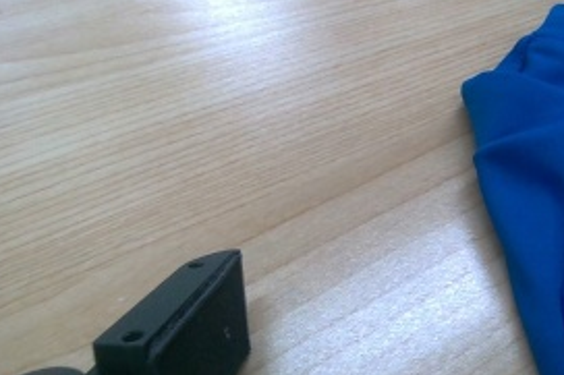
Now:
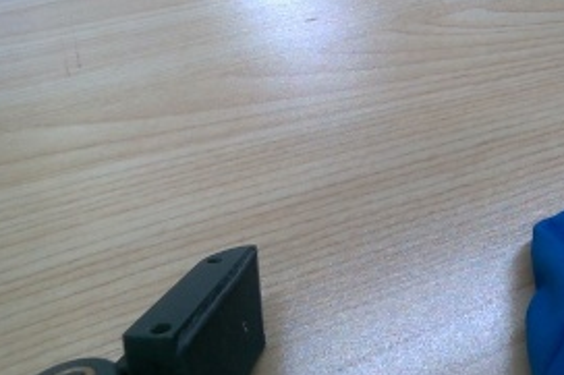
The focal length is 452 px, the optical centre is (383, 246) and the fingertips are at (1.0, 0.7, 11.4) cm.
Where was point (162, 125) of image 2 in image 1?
[88, 58]
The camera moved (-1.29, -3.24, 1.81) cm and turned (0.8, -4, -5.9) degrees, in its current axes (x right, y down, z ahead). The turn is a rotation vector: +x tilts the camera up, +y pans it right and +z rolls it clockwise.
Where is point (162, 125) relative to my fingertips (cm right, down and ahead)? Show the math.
Match in image 1: (88, 58)
Lens distortion: small
With the camera's turn undone = (88, 58) rotated by (-0.8, 4, 5.9) degrees = (152, 46)
Parallax in y = 46 - 125 = -79 px
Pixels from centre = 46 - 246 = -200 px
Depth = (focal length * move down - pixels from centre * move ahead) / parallax = (452 * (-3.24) - (-200) * 1.81) / (-79) = (-1464.48 - (-362)) / (-79) = -1102.48 / (-79) = 14.0 cm
Right of the camera = (x - centre x) * depth / focal length = (162 - 383) * 14.0 / 452 = -6.8 cm
Down from the camera = (y - centre y) * depth / focal length = (125 - 246) * 14.0 / 452 = -3.7 cm
Offset = (right, down, depth) - fingertips = (-6.8, -3.7, 14.0) - (1.0, 0.7, 11.4) = (-7.8, -4.4, 2.6) cm
Between the fingers? no
